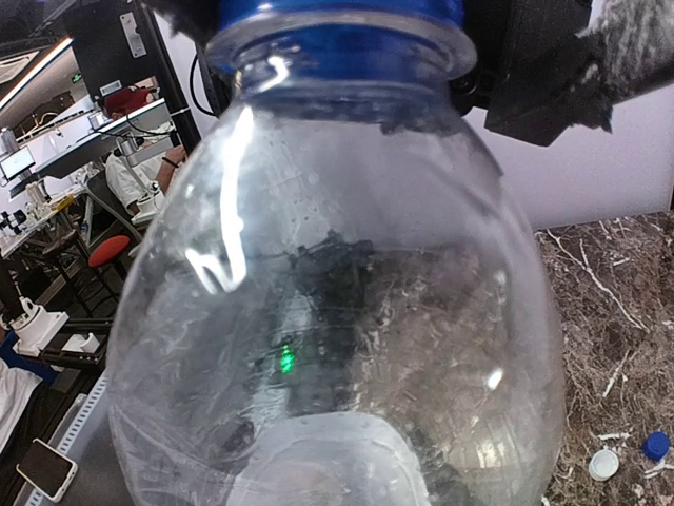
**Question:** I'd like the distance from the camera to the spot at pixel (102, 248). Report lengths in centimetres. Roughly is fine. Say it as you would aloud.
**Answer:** two hundred thirteen centimetres

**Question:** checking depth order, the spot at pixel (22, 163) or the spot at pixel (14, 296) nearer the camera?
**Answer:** the spot at pixel (14, 296)

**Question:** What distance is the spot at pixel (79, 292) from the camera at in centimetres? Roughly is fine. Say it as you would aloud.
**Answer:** two hundred fifty-nine centimetres

